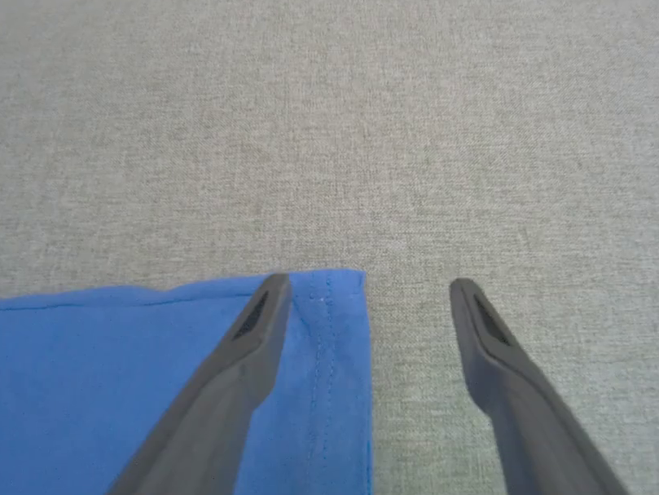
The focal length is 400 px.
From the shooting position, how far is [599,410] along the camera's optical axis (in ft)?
0.403

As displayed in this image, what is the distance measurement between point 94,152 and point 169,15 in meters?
0.083

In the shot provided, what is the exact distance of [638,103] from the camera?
16.0 centimetres

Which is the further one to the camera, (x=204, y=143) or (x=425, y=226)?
(x=204, y=143)

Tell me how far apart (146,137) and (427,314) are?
13.5cm

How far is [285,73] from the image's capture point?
0.586 ft

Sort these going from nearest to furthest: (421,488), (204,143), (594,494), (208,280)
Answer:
1. (594,494)
2. (421,488)
3. (208,280)
4. (204,143)

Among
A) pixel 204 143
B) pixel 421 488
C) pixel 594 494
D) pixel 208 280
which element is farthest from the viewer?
pixel 204 143

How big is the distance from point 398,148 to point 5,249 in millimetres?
158

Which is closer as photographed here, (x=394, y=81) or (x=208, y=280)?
(x=208, y=280)

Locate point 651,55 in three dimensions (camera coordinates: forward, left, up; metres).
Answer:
(0.169, -0.145, 0.087)

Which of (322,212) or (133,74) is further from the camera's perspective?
(133,74)

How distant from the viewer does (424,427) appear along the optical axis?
12.5cm

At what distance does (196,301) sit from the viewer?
14.3cm

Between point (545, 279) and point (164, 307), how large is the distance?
0.134 meters

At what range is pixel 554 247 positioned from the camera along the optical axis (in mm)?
141

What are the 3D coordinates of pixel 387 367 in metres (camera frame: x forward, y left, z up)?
(0.132, -0.019, -0.040)

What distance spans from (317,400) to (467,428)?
48 millimetres

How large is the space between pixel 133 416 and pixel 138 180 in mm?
88

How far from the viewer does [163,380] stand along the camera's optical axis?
136 mm

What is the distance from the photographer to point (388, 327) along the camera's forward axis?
0.136 metres

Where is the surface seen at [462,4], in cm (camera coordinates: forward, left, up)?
(18.8, -6.4, 11.7)

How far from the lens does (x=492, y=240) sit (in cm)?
14.3
